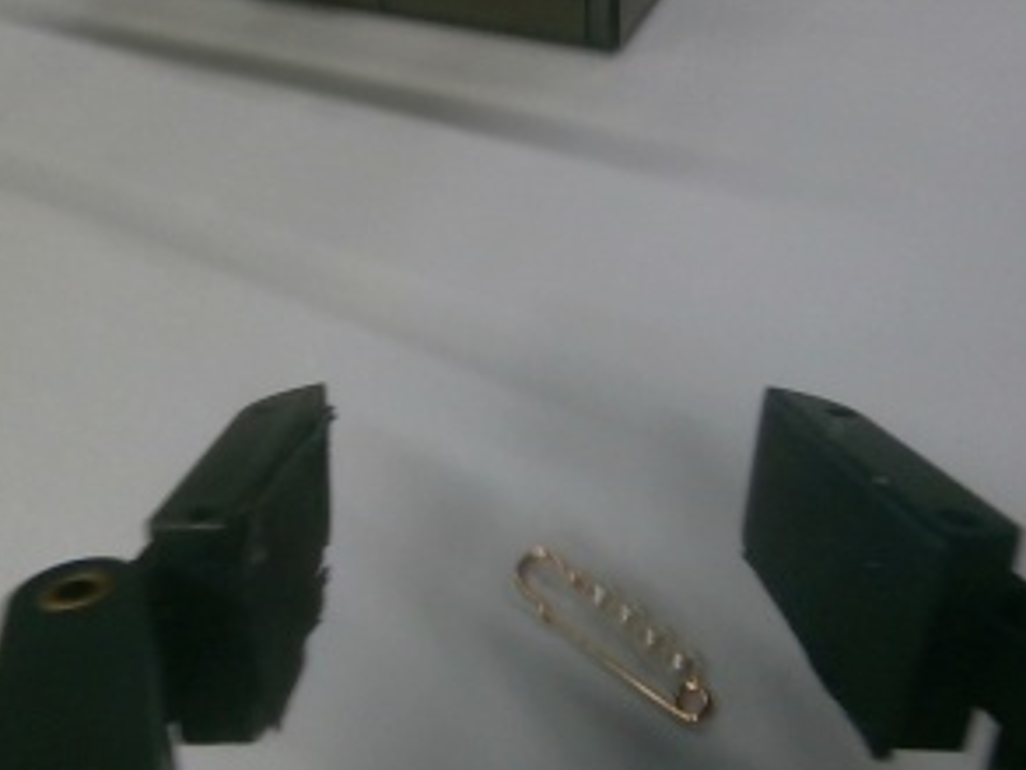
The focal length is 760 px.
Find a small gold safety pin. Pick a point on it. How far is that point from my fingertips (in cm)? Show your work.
Where the fingertips would meet: pixel (524, 446), depth ≈ 11.2 cm
Small gold safety pin: pixel (614, 631), depth ≈ 12.8 cm
Ahead = object depth − fingertip depth = 12.8 − 11.2 = 1.6 cm
Right of the fingertips ≈ 1.6 cm
Down from the fingertips ≈ 3.2 cm
Total distance = √(ahead² + right² + down²) = √(1.6² + 1.6² + 3.2²) = 3.9 cm
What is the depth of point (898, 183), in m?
0.172
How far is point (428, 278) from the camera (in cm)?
18.1
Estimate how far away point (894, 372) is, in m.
0.145
